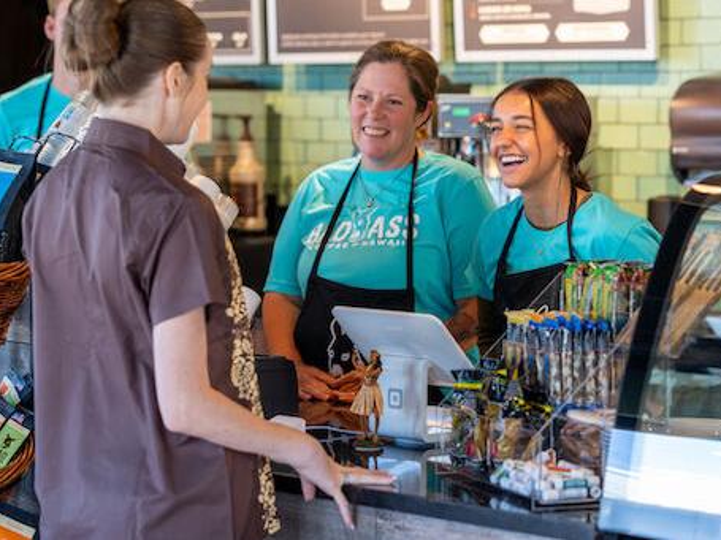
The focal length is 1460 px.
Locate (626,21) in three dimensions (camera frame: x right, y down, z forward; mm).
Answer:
(1182, -1105, 6469)

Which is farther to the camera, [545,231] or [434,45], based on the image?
[434,45]

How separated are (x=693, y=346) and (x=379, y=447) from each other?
28.8 inches

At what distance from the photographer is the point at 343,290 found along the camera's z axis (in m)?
3.81

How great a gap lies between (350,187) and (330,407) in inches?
34.1

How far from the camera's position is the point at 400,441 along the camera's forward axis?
286cm

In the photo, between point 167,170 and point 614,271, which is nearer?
point 167,170

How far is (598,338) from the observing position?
2.66 metres

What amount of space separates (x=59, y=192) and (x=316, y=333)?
161cm

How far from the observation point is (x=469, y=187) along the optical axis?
3.90m

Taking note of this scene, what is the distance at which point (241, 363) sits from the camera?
234 cm

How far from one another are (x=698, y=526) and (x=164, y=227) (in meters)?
0.93

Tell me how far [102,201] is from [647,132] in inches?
191

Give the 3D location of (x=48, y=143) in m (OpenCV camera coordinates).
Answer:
(-0.64, -0.26, 2.99)

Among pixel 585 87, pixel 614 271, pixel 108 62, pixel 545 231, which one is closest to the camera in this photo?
pixel 108 62

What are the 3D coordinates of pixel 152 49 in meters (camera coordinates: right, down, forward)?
(-0.31, -0.33, 2.19)

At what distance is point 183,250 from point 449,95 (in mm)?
4465

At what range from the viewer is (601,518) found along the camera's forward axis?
2280 mm

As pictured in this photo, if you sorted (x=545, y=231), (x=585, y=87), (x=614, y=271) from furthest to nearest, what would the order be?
(x=585, y=87) → (x=545, y=231) → (x=614, y=271)

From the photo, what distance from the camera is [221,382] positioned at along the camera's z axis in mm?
2273

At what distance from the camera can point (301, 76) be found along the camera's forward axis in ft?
25.1

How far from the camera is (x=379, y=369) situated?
279cm

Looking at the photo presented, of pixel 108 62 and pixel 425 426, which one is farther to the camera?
pixel 425 426
